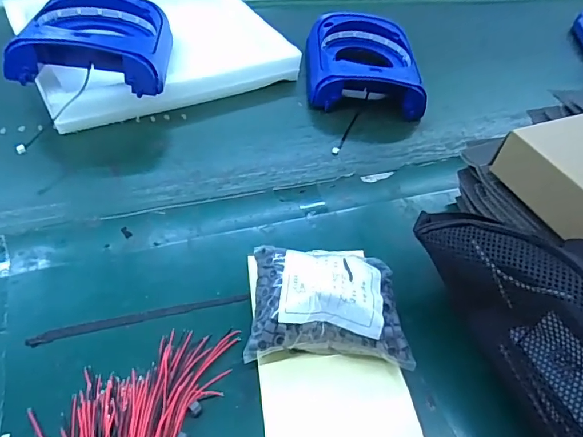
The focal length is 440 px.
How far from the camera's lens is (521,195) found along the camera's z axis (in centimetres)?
44.7

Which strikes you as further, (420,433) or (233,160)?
(233,160)

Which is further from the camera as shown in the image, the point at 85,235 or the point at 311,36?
the point at 311,36

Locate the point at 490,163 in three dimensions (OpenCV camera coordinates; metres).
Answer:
(0.215, -0.060, 0.480)

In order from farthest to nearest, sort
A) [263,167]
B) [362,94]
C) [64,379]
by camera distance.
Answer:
[362,94] > [263,167] > [64,379]

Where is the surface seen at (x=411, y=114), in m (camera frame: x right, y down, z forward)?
(0.171, -0.149, 0.634)

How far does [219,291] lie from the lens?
0.416 meters

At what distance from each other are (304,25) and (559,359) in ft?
2.313

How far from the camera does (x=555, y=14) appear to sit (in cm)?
94.2

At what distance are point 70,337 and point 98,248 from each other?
0.091 meters

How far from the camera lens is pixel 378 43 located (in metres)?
0.713

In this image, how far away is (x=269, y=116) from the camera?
0.620m

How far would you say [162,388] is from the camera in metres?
0.342

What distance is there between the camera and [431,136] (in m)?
0.636

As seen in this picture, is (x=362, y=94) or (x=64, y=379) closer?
(x=64, y=379)

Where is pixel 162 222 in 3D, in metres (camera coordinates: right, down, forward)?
(-0.134, 0.004, 0.460)

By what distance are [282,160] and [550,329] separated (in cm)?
34.4

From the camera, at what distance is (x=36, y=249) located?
417 mm

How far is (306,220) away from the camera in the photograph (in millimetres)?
490

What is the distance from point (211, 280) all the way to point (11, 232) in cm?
20.0

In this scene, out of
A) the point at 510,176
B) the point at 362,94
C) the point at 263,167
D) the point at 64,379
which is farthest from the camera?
the point at 362,94

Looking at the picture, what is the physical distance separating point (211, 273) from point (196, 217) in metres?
0.073

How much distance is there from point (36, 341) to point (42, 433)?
0.250 ft
